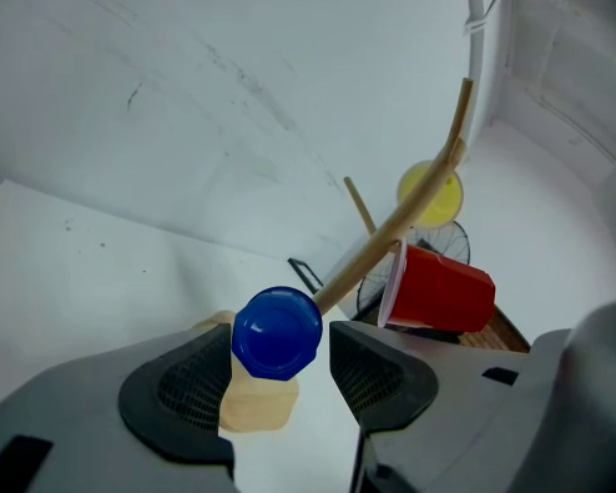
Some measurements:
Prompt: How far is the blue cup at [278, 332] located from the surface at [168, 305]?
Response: approximately 181 millimetres

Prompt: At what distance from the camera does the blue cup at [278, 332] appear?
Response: approximately 93 millimetres

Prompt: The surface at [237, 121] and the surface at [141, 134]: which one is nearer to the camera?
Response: the surface at [141, 134]

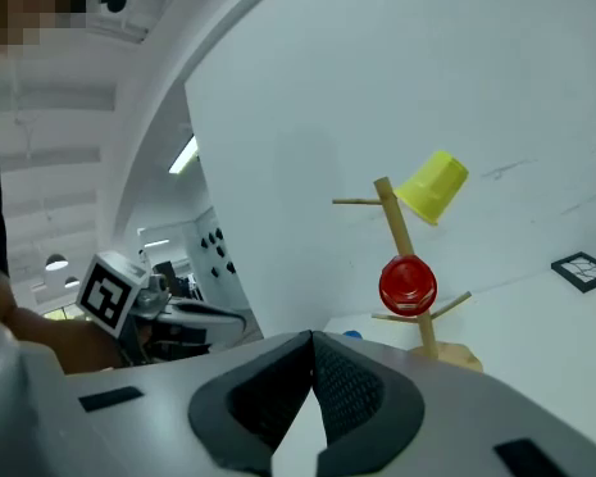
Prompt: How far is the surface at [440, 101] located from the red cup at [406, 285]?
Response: approximately 506 millimetres

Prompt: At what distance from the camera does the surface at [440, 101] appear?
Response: approximately 356 millimetres

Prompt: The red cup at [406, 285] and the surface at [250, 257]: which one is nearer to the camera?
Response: the red cup at [406, 285]

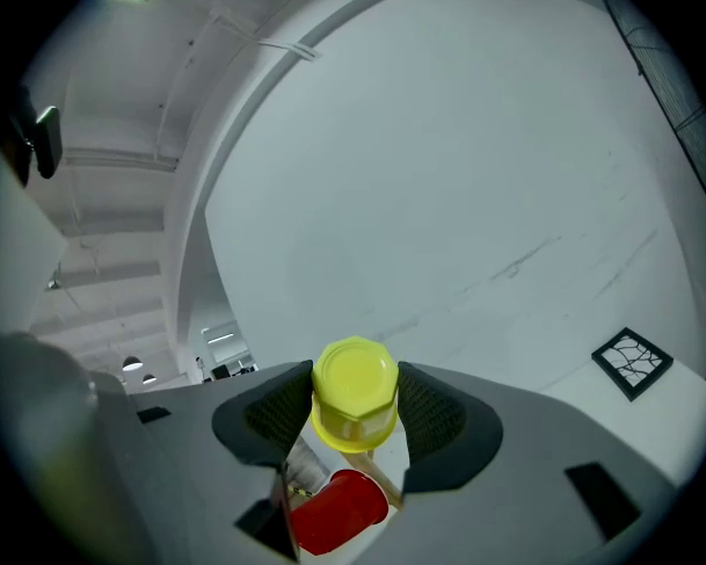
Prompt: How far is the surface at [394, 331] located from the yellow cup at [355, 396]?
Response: approximately 328 millimetres

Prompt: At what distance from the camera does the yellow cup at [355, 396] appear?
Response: approximately 81 millimetres

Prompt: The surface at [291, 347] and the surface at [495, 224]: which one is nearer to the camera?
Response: the surface at [495, 224]

